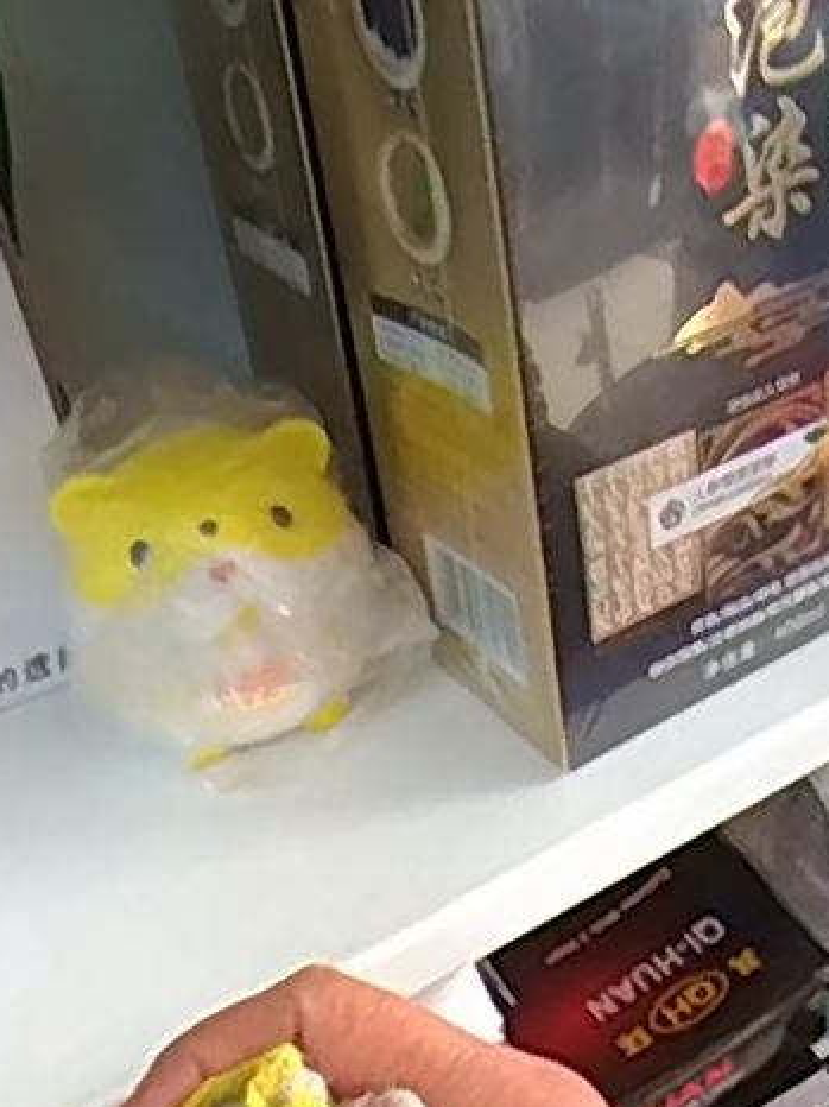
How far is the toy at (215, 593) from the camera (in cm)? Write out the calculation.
Edge pixels: (112, 383), (315, 733)
True size ≈ 10.7 cm
Apparent size = sqrt((315 - 112)^2 + (733 - 383)^2) = 405 px
Focal length ≈ 1470 px
Distance = focal length * true size / apparent size = 1470 * 10.7 / 405 = 38.8 cm
